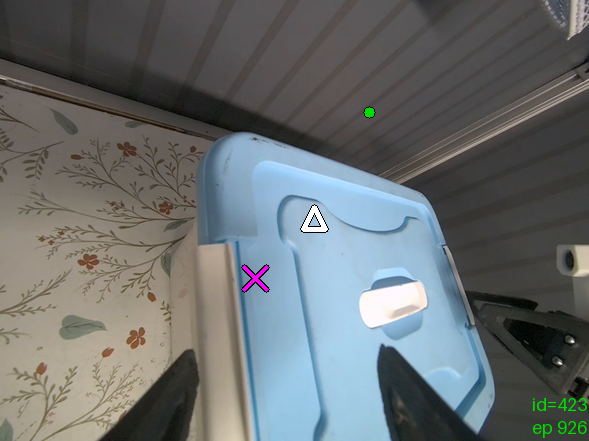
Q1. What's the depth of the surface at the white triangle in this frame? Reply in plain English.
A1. Somewhere near 18 cm.

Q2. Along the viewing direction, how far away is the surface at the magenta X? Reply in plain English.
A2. Its depth is about 13 cm.

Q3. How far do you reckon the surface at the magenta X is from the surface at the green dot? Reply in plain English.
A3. Best guess: 42 cm.

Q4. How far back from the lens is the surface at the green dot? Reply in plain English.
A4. It's 46 cm away.

